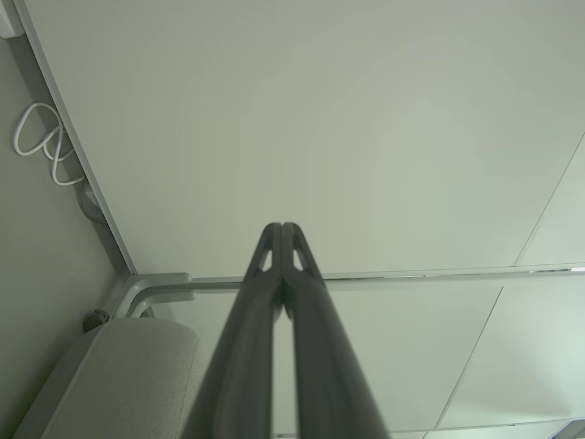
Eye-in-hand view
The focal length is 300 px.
camera-to-point (512, 292) distance - 0.93 metres
sensor-to-point (480, 195) distance - 0.76 metres
point (309, 29) distance from viewpoint - 0.55 metres
